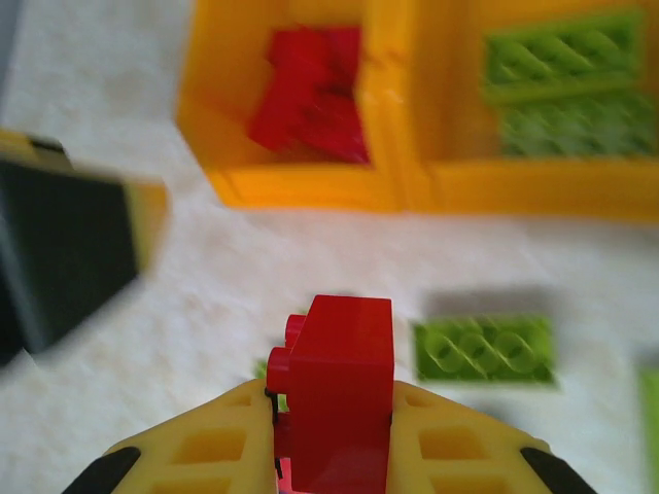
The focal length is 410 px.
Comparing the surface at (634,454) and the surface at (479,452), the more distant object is the surface at (634,454).
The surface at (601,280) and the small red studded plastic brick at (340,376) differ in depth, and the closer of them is the small red studded plastic brick at (340,376).
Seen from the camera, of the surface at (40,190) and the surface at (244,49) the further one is the surface at (244,49).
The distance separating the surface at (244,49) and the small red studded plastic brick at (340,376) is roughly 24cm.
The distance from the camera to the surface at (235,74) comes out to 25cm.
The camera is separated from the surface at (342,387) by 8cm.
